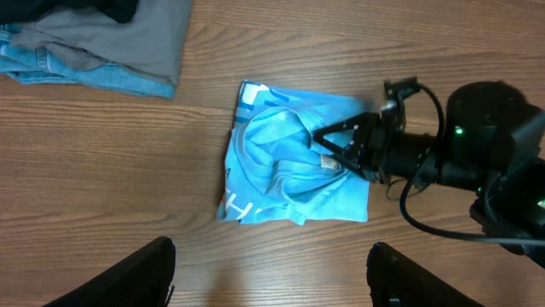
the black garment near <21, 15> lateral side relative to the gripper ... left
lateral correction for the gray garment near <89, 41> ... 8.6 inches left
remaining stroke from the gripper tips to the black garment near <21, 15> ... 9.7 inches
the gray garment near <89, 41> ahead of fingertips along the gripper's pointing direction ... 11.0 inches
